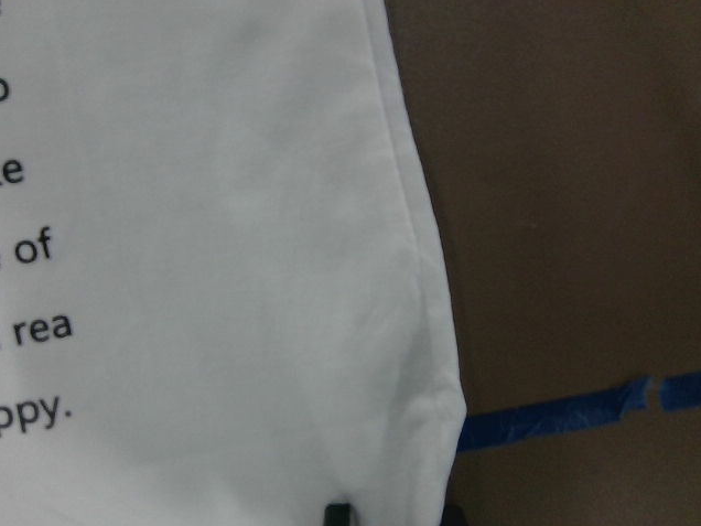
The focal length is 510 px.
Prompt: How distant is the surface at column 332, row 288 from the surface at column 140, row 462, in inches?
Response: about 2.9in

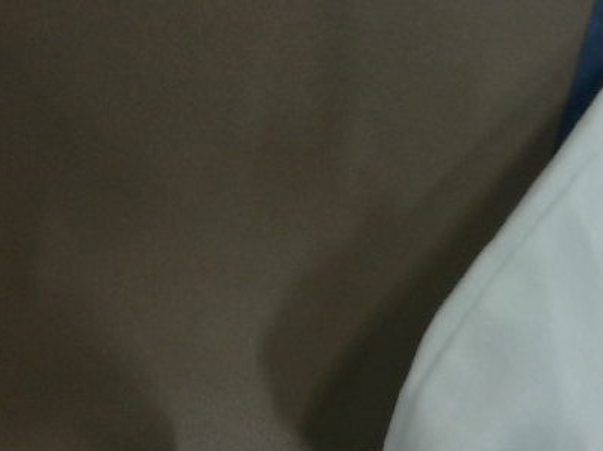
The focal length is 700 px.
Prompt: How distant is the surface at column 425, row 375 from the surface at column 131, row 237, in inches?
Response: about 2.8in

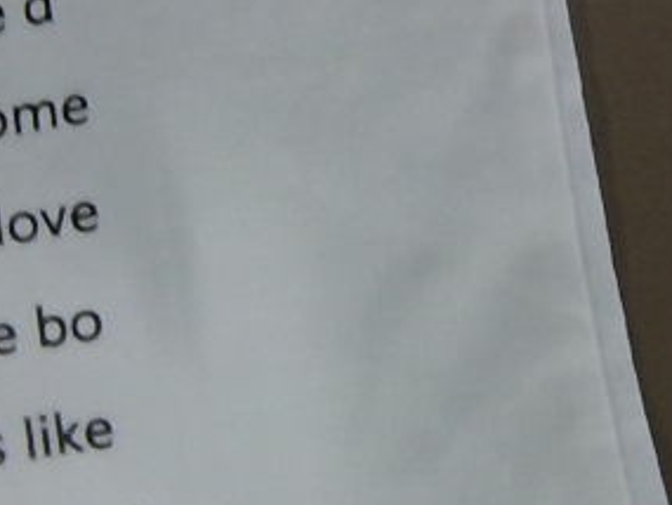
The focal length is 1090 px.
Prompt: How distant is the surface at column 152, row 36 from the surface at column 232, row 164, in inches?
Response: about 1.2in

